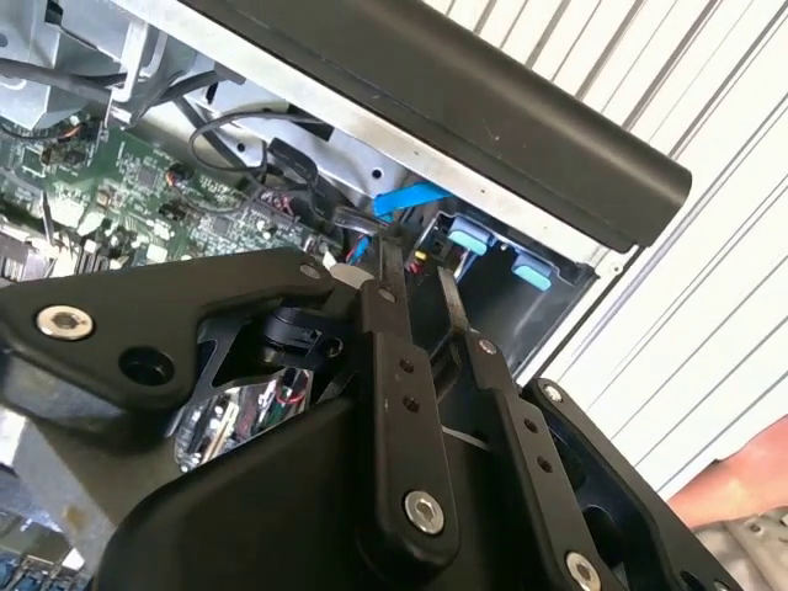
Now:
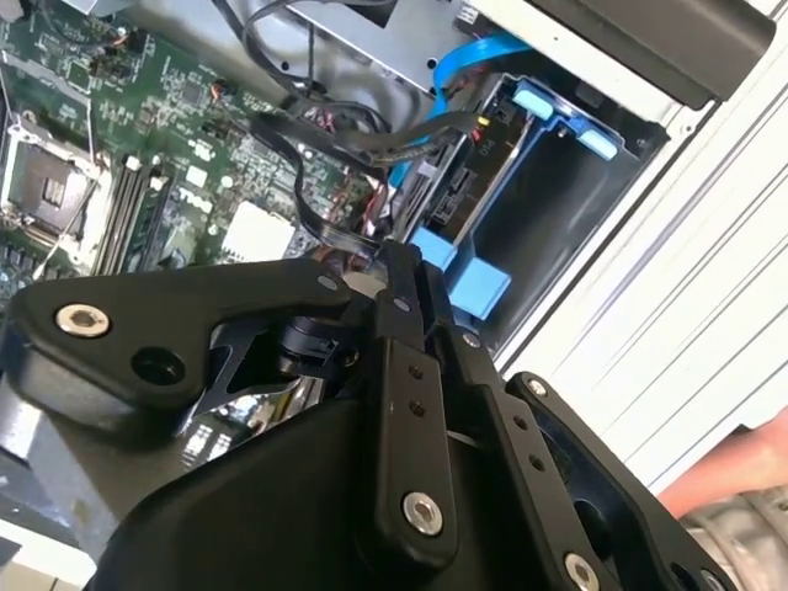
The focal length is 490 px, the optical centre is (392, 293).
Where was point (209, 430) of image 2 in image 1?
hidden
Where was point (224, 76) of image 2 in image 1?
[180, 160]
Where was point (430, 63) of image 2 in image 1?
[375, 173]
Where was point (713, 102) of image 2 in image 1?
[637, 247]
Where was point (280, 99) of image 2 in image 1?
[235, 181]
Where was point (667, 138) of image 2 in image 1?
[597, 276]
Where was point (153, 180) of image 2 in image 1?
[112, 262]
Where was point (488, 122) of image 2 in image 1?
[425, 256]
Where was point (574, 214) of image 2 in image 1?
[520, 318]
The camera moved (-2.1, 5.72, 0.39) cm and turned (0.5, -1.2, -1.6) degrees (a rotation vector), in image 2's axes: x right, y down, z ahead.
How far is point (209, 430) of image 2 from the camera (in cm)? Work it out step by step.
In image 1: hidden, so can't triangulate
Estimated depth ≈ 44.7 cm
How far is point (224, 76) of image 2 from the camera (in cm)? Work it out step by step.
In image 1: (180, 160)
Lens distortion: small
Corrected for the turn = (180, 160) rotated by (-0.5, 1.2, 1.6) degrees = (196, 160)
Disparity in y = 160 - 76 = 84 px
Pixels from centre = 160 - 293 = -133 px
Depth = (focal length · move down - pixels from centre · move ahead) / disparity = (490 · 5.72 - (-133) · 0.39) / 84 = (2802.8 - (-51.87)) / 84 = 2854.67 / 84 = 34.0 cm
